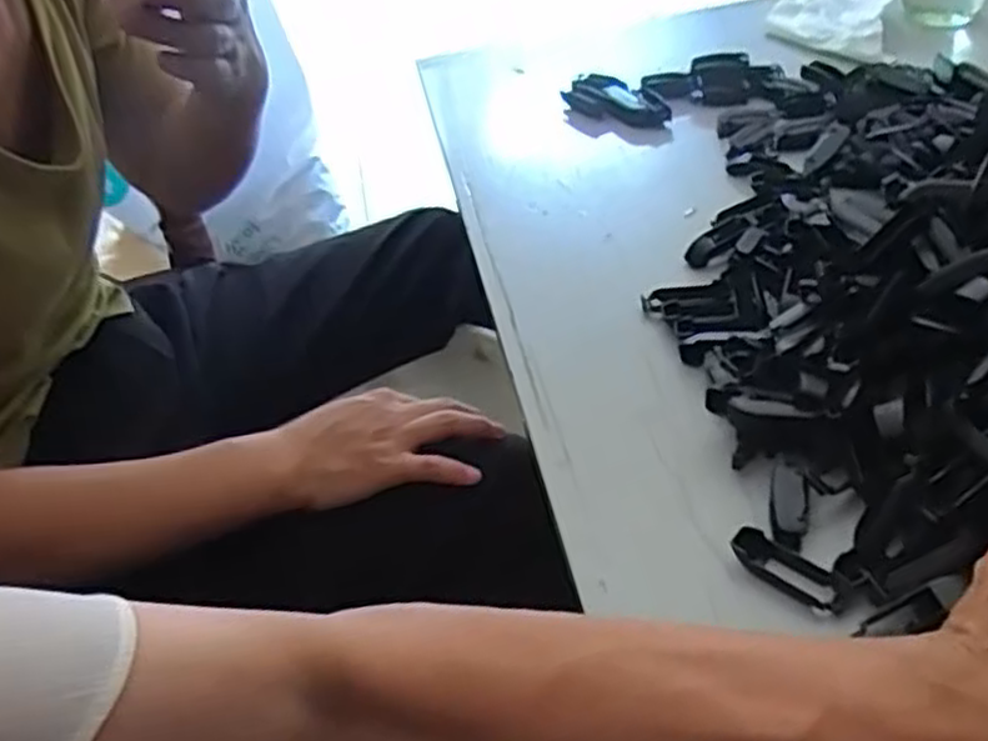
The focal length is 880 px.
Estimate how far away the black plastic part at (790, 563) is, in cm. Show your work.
Opposite edges: (732, 539), (836, 601)
Real span ≈ 5.7 cm
Span in pixels = sqrt((836 - 732)^2 + (601 - 539)^2) = 121 px
Distance = focal length * real span / span in pixels = 880 * 5.7 / 121 = 41.5 cm
